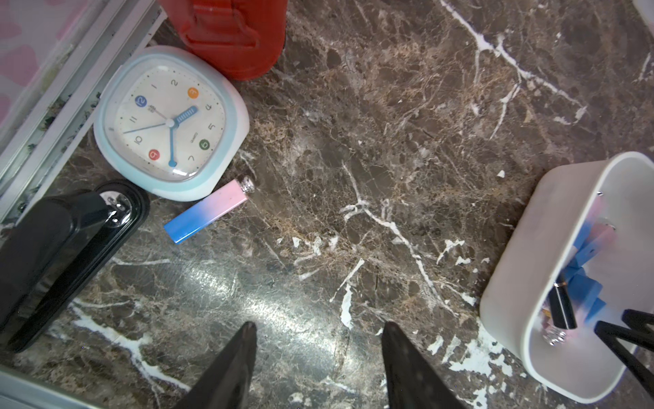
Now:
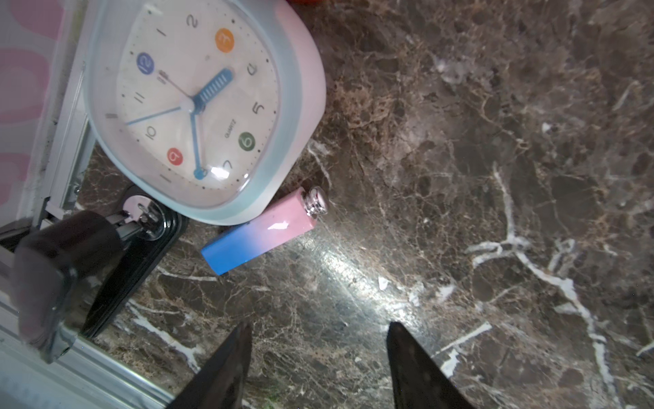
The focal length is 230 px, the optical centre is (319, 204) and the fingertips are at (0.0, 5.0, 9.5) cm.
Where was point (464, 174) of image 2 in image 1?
[329, 167]
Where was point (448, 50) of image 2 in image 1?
[309, 106]
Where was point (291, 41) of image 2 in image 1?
[230, 95]
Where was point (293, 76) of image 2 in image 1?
[231, 111]
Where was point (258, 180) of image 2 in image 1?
[211, 166]
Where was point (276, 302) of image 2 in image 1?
[220, 271]
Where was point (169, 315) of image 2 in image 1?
[117, 307]
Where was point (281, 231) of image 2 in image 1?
[226, 201]
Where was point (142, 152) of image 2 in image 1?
[130, 152]
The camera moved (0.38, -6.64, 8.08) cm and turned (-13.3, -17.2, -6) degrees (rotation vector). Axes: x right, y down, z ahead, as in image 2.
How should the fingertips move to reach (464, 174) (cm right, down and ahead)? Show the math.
In image 1: (329, 167)
Lens distortion: small
With the camera's turn undone = (329, 167) rotated by (13.3, 17.2, 6) degrees = (412, 110)
Disparity in y = 110 - 174 = -64 px
Pixels from centre = 110 - 204 = -94 px
Depth = (focal length * move down - pixels from centre * move ahead) / disparity = (230 * (-6.64) - (-94) * 8.08) / (-64) = (-1527.2 - (-759.52)) / (-64) = -767.68 / (-64) = 12.0 cm
Right of the camera: about 7.6 cm
Down from the camera: about -1.4 cm
From the fingertips = (right, down, depth) - fingertips = (7.6, -1.4, 12.0) - (0.0, 5.0, 9.5) = (7.6, -6.4, 2.5) cm
Between the fingers? no
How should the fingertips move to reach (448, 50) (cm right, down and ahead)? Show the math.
In image 1: (309, 106)
Lens distortion: small
With the camera's turn undone = (309, 106) rotated by (13.3, 17.2, 6) degrees = (399, 31)
Disparity in x = 399 - 448 = -49 px
Pixels from centre = 399 - 319 = 80 px
Depth = (focal length * move right - pixels from centre * move ahead) / disparity = (230 * 0.38 - 80 * 8.08) / (-49) = (87.4 - 646.4) / (-49) = -559 / (-49) = 11.4 cm
Right of the camera: about 6.4 cm
Down from the camera: about -7.2 cm
From the fingertips = (right, down, depth) - fingertips = (6.4, -7.2, 11.4) - (0.0, 5.0, 9.5) = (6.4, -12.2, 1.9) cm
Between the fingers? no
